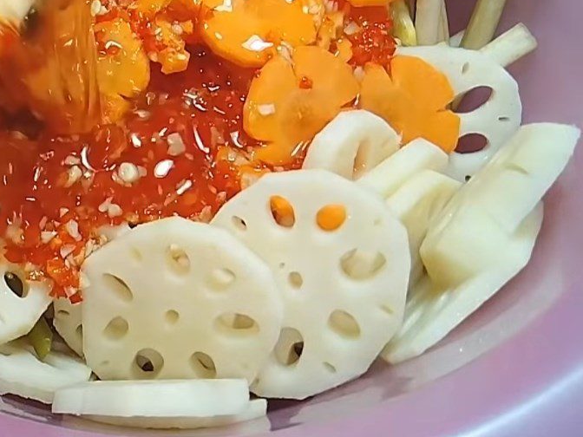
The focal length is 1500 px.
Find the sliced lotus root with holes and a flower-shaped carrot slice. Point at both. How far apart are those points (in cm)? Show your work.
Sliced lotus root with holes: at (323, 276), depth ≈ 39.2 cm
Flower-shaped carrot slice: at (296, 101), depth ≈ 42.6 cm
Gap in the image plane ≈ 4.6 cm
Depth gap = 42.6 - 39.2 = 3.4 cm
Distance = sqrt(gap in the image plane^2 + depth gap^2) = sqrt(4.6^2 + 3.4^2) = 5.7 cm
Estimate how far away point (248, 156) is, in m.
0.423
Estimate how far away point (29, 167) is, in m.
0.415
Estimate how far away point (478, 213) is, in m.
0.400
